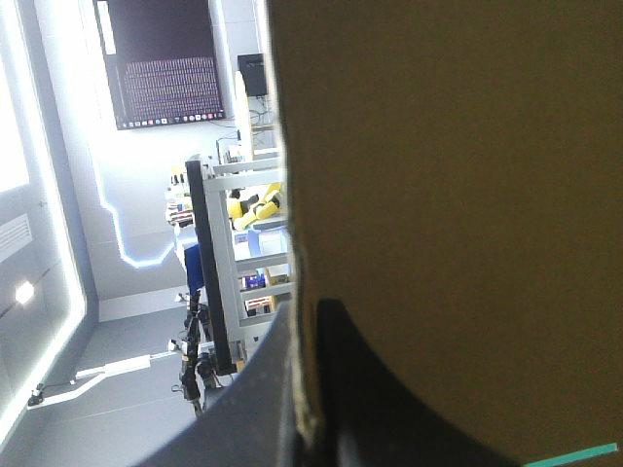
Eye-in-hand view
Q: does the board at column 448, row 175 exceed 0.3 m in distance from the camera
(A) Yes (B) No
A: (B)
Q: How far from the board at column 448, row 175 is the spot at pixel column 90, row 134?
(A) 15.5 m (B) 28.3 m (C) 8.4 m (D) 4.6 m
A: (D)
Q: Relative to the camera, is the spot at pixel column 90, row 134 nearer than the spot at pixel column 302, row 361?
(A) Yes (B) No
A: (B)
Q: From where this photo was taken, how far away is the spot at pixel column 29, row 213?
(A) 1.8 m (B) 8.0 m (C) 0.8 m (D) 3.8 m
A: (D)
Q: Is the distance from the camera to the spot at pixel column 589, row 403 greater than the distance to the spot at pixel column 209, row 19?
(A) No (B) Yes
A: (A)
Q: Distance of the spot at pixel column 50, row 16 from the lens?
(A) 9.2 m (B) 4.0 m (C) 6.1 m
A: (B)
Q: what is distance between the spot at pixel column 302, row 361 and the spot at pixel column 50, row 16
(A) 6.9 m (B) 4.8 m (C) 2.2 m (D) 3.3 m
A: (B)
